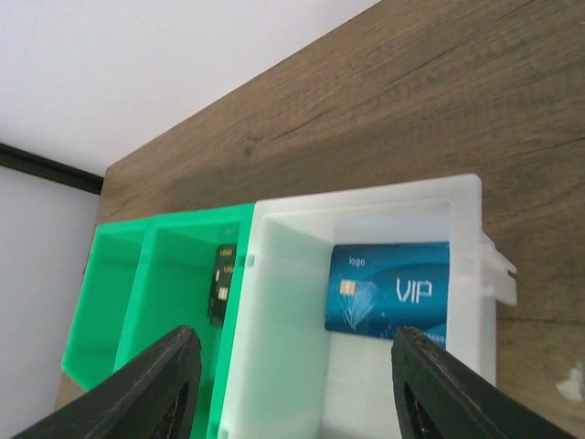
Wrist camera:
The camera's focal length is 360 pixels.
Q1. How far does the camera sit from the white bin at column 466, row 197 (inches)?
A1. I'd say 5.2 in.

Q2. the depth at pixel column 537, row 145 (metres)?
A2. I'd estimate 0.192 m.

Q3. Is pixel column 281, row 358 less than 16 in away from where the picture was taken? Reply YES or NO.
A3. YES

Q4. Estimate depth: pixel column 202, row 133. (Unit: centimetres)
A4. Roughly 43.9 cm from the viewpoint.

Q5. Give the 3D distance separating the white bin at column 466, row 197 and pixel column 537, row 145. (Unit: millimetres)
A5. The distance is about 96 mm.

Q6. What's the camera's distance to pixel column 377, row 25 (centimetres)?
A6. I'd estimate 29.4 cm.

